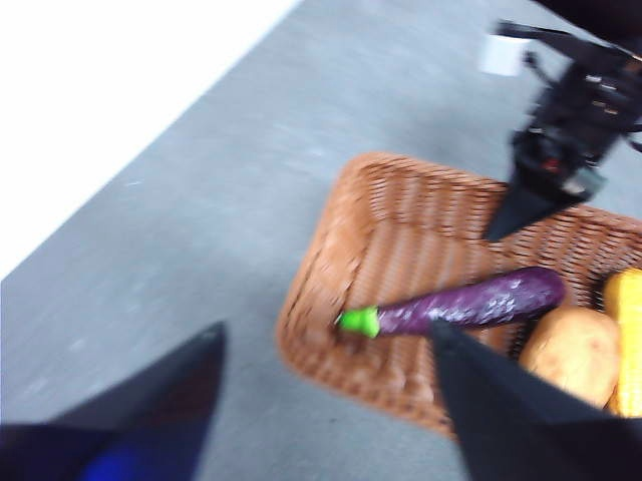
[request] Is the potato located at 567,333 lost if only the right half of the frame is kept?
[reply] no
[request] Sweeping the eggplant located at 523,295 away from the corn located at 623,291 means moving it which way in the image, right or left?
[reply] left
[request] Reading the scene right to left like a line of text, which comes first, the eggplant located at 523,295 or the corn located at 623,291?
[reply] the corn
